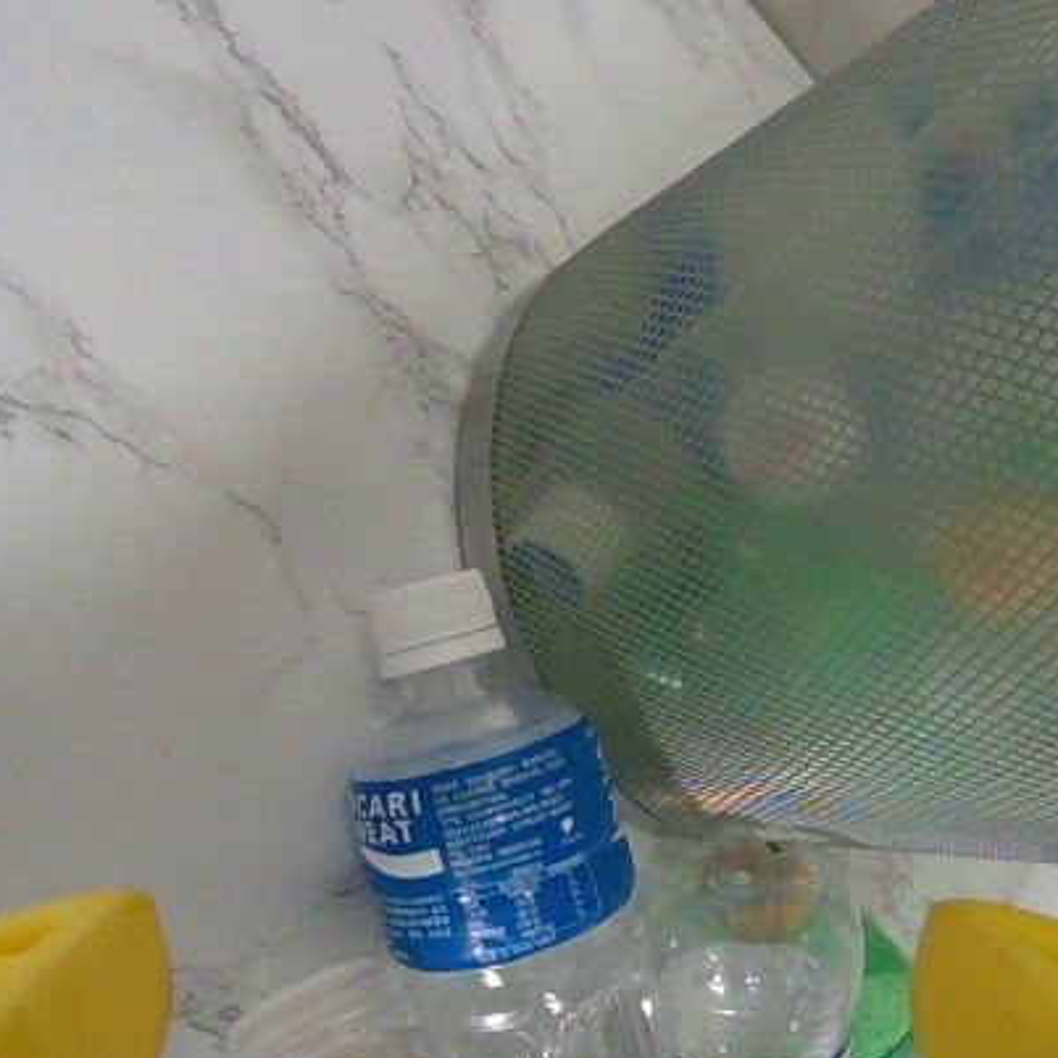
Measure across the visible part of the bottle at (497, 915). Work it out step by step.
Physical size ≈ 6.1 cm
Endpoints: (388, 947), (633, 876)
Size in the image = sqrt((633 - 388)^2 + (947 - 876)^2) = 255 px
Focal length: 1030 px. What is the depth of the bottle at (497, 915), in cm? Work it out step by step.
Depth = focal length * physical size / size in the image = 1030 * 6.1 / 255 = 24.6 cm
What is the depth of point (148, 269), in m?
0.256
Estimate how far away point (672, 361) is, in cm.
25.1
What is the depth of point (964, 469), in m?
0.189
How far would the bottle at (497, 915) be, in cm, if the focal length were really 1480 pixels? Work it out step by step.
Depth = focal length * physical size / size in the image = 1480 * 6.1 / 255 = 35.4 cm
